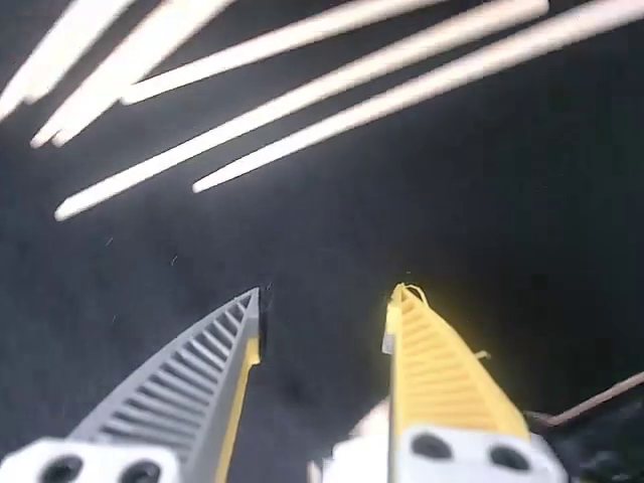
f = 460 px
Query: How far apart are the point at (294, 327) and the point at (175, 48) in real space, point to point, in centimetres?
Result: 12.6
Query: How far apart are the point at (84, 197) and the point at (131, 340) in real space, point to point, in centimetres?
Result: 6.8
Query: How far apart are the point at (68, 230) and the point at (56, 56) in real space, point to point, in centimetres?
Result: 7.2
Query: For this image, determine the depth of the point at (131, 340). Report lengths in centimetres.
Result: 21.2
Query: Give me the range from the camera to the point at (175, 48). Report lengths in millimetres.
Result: 182
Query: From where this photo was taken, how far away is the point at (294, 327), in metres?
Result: 0.204
